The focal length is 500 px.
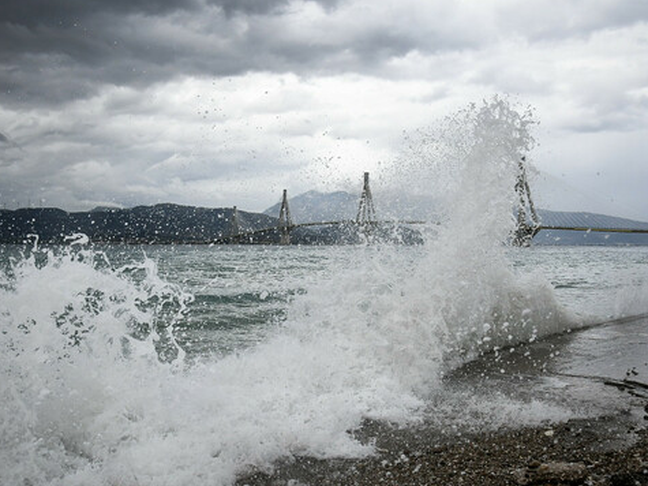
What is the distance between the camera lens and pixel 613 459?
3.46 metres

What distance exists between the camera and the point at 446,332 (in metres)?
7.25

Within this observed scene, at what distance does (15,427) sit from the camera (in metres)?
4.03

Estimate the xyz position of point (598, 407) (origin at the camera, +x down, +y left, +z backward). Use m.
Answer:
(1.57, -2.62, -4.73)

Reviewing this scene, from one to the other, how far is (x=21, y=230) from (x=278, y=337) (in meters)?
74.8

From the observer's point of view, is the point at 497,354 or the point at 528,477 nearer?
the point at 528,477

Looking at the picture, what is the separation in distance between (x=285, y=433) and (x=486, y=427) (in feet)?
5.73

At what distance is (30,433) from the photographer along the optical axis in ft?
13.2

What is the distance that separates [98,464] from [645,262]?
142 feet

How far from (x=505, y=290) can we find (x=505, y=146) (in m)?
2.55

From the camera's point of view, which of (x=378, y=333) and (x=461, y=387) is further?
(x=378, y=333)

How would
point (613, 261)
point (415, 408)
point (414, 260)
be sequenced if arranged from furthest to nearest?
point (613, 261) → point (414, 260) → point (415, 408)

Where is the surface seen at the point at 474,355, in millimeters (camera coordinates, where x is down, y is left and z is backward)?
(1653, -2201, -7276)

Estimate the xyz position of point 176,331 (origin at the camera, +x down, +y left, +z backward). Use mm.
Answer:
(1699, 2836, -9604)

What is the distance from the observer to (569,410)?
4685 mm

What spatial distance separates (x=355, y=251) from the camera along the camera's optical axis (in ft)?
28.2

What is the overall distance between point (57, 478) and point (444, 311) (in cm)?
557

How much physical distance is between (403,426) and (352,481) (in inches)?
43.1

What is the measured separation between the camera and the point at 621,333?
8.67 m

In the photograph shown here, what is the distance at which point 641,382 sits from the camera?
18.1ft

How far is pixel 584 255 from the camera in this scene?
56814 millimetres

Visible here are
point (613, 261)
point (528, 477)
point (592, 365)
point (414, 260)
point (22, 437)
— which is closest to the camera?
point (528, 477)

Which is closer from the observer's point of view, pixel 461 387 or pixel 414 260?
pixel 461 387
